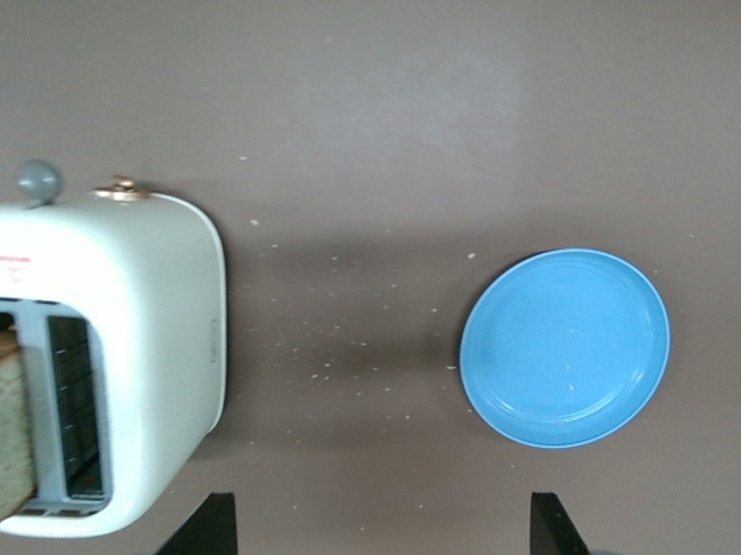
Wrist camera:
Q: Shift needed to aim at the toaster at pixel (143,335), excluding any forward motion? Use a full sentence.
A: To aim the arm at the toaster at pixel (143,335), jog it 160 mm left and 36 mm up.
Q: What's the left-right separation from the fingertips to the bread slice at pixel (10,412)? Use a full sentence.
A: Compared with the fingertips, the bread slice at pixel (10,412) sits off to the side by 235 mm left.
Q: In the direction the fingers point, how far is the bread slice at pixel (10,412) ahead of the jaws? Use a full sentence.
A: Only counting the approach direction, the bread slice at pixel (10,412) is forward of the fingertip plane by 134 mm.
Q: The blue plate at pixel (566,349) sideways from the fingers: how far? Use a full sentence.
A: The lateral shift required before the jaws line up with the blue plate at pixel (566,349) is 155 mm right.
Q: Along the gripper's pointing direction, how far is the fingertip plane from the blue plate at pixel (566,349)? Use a full sentence.
A: To be level with the blue plate at pixel (566,349), the gripper must still advance 321 mm.
Q: How far is the toaster at pixel (143,335) in front of your fingers, counting only the direction they point? Use a full sentence.
A: Moving straight along its axis, the tool tip reaches the level of the toaster at pixel (143,335) after 148 mm.
